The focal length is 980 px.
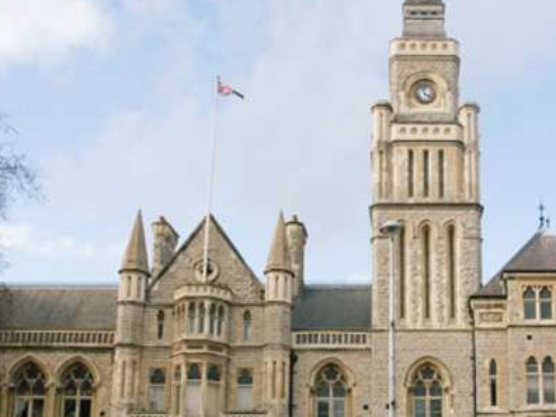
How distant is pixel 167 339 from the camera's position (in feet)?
137

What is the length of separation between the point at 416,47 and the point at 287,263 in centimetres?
1183

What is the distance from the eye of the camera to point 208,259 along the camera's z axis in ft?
140

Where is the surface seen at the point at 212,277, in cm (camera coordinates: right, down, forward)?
(-276, 294, 4208)

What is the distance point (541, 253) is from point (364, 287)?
9.59m

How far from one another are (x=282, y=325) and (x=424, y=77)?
1309 cm

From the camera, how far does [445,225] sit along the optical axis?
41.5m

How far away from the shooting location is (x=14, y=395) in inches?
1679

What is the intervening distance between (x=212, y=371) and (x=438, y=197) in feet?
39.8

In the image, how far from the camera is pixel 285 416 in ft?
130

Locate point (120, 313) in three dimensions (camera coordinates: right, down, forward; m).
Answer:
(-6.59, 4.43, 41.79)

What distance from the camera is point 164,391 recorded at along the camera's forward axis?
41.2 metres

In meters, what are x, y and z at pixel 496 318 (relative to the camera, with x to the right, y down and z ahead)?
(9.07, 4.56, 39.95)

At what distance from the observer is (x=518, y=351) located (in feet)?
127

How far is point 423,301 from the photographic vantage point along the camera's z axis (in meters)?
40.8

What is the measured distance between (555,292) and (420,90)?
1129 cm

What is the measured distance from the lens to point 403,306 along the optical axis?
4103 cm

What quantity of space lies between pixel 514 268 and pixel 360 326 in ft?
25.1
